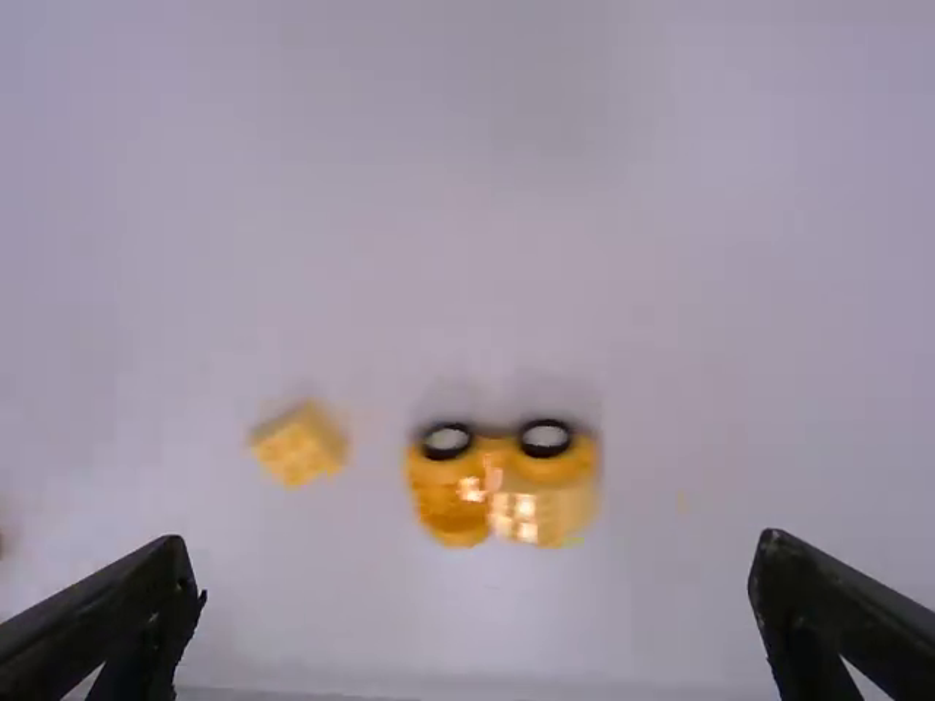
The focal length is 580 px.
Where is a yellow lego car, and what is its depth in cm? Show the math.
Pixel: (520, 485)
Edges: (409, 481), (596, 481)
Size in the image = 596 − 409 = 187 px
Real size ≈ 9.3 cm
Depth = focal length × real size ÷ size in the image = 580 × 9.3 ÷ 187 = 28.8 cm
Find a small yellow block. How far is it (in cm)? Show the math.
Pixel: (300, 444)
Edges: (265, 465), (338, 428)
Size in the image = √((338 − 265)² + (465 − 428)²) = 82 px
Real size ≈ 4.1 cm
Depth = focal length × real size ÷ size in the image = 580 × 4.1 ÷ 82 = 29.0 cm
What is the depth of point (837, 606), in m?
0.072
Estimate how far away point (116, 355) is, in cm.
29.9
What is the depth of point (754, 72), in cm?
20.2
